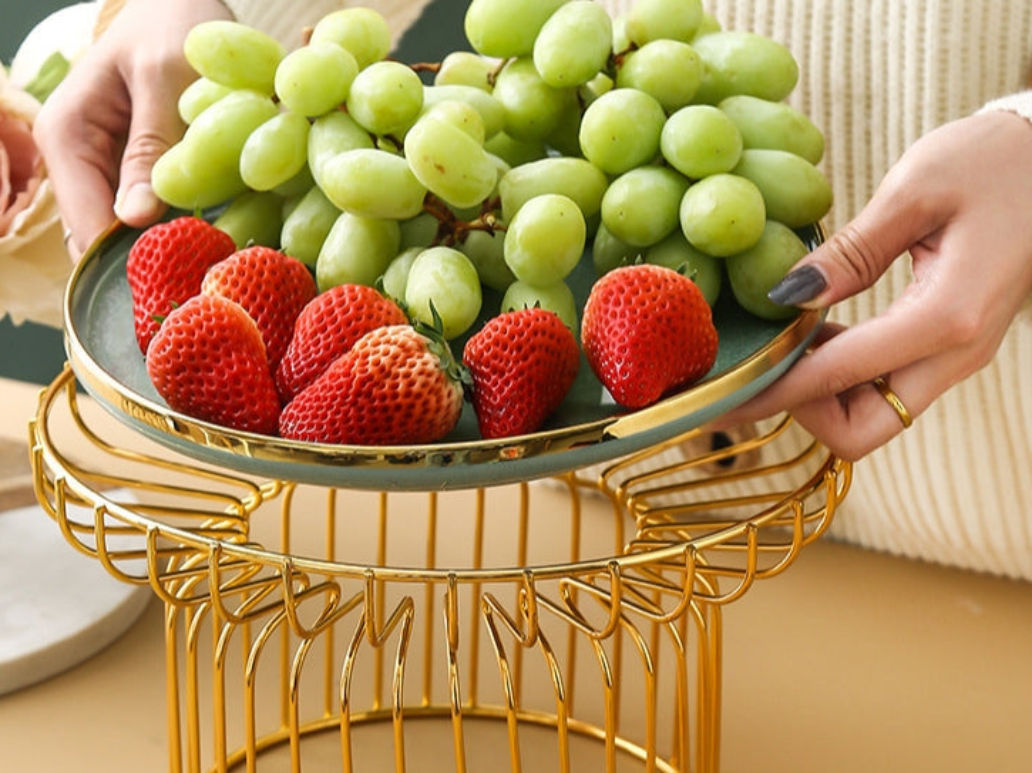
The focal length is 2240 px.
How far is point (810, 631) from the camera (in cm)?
84.5
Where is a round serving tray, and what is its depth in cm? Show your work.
Pixel: (440, 460)
Edges: (76, 375), (765, 386)
Apparent size = √((765 − 76)² + (386 − 375)²) = 689 px
True size ≈ 19.4 cm
Depth = focal length × true size ÷ apparent size = 2240 × 19.4 ÷ 689 = 63.1 cm
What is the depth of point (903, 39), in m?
0.832
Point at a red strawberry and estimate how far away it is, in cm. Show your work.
Pixel: (380, 393)
Edges: (281, 422), (460, 370)
Apparent size = √((460 − 281)² + (422 − 370)²) = 186 px
True size ≈ 5.2 cm
Depth = focal length × true size ÷ apparent size = 2240 × 5.2 ÷ 186 = 62.6 cm
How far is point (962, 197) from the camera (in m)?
0.680
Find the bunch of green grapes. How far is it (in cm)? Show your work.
Pixel: (506, 148)
Edges: (164, 154), (819, 154)
Apparent size = 819 − 164 = 655 px
True size ≈ 20.6 cm
Depth = focal length × true size ÷ apparent size = 2240 × 20.6 ÷ 655 = 70.4 cm
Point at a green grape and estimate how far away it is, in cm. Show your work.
Pixel: (211, 153)
Edges: (170, 204), (259, 93)
Apparent size = √((259 − 170)² + (204 − 93)²) = 142 px
True size ≈ 4.6 cm
Depth = focal length × true size ÷ apparent size = 2240 × 4.6 ÷ 142 = 72.6 cm
